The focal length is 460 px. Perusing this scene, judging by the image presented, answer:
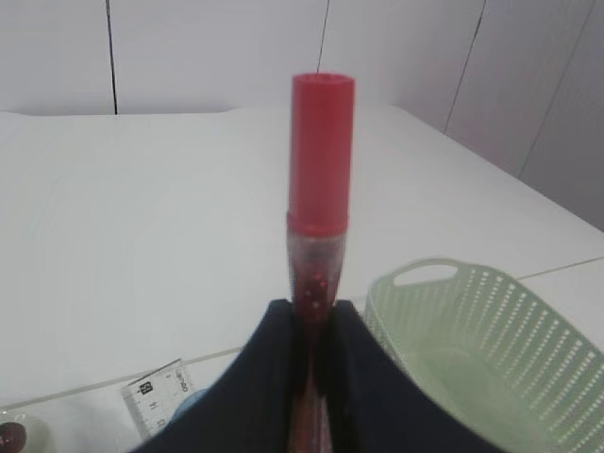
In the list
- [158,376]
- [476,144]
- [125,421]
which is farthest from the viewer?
[476,144]

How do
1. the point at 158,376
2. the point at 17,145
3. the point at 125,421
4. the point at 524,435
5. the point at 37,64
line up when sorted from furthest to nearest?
the point at 37,64 → the point at 17,145 → the point at 524,435 → the point at 125,421 → the point at 158,376

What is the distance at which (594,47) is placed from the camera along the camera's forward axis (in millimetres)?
1202

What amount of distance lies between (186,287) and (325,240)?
16.03 inches

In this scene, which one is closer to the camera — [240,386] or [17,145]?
[240,386]

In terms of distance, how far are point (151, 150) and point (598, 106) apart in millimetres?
1140

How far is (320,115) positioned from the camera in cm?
9.0

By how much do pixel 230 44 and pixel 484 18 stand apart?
0.601 meters

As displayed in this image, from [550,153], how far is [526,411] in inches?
45.65

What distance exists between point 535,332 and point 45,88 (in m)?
0.792

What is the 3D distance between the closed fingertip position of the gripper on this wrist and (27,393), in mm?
334

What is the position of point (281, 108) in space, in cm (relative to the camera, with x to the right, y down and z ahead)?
(-4.3, -21.8, 98.0)

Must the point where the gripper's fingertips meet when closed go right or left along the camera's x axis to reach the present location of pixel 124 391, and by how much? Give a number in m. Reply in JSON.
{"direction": "left", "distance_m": 0.081}

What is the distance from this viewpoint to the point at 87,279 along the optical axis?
47.0 centimetres

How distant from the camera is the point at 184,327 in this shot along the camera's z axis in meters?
0.434

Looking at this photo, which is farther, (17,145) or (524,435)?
(17,145)

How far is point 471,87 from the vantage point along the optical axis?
1172 mm

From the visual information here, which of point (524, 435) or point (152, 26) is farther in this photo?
point (152, 26)

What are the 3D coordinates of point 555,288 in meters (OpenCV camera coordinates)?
(0.308, 0.094, 0.569)

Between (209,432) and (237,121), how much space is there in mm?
851

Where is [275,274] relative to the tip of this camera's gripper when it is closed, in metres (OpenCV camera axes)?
(-0.032, 0.039, 0.397)

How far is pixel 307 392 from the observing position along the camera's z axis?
111mm

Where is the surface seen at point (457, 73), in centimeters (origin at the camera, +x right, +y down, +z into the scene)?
(37.5, -33.3, 112.9)

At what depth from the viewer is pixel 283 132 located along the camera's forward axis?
868 millimetres

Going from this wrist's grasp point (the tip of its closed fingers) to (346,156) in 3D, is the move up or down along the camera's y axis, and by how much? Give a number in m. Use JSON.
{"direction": "up", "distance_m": 0.043}

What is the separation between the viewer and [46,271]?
1.551ft

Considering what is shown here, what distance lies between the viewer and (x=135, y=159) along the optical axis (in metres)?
0.701
